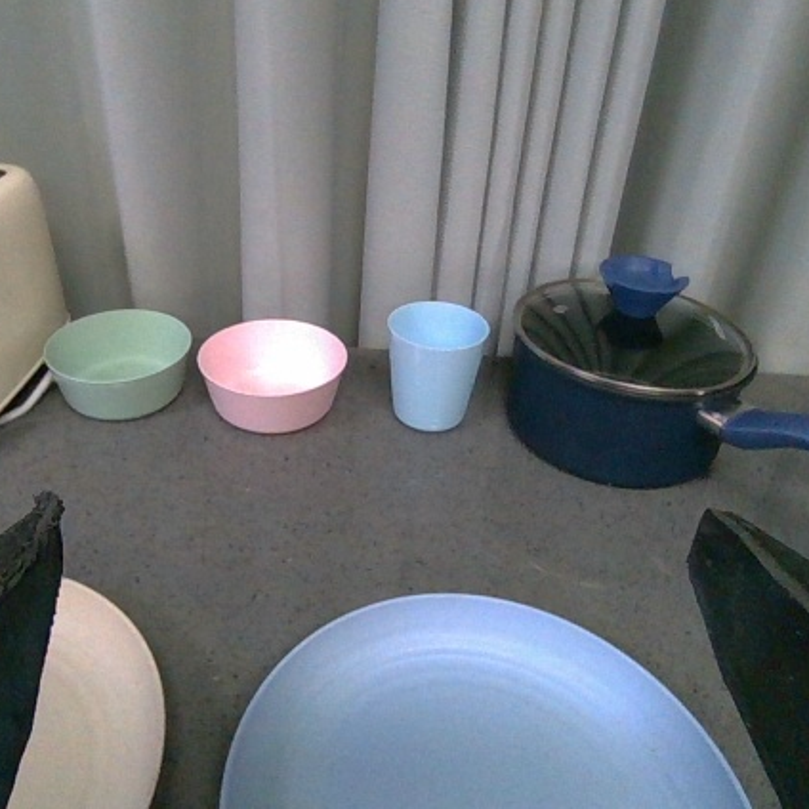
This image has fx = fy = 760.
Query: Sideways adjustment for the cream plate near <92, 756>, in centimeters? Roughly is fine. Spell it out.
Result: Eleven centimetres left.
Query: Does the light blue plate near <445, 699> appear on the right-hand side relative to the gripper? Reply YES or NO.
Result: YES.
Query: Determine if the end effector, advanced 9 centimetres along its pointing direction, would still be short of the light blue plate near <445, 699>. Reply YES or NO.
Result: YES.
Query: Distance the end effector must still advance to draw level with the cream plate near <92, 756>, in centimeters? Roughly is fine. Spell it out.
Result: Thirteen centimetres.
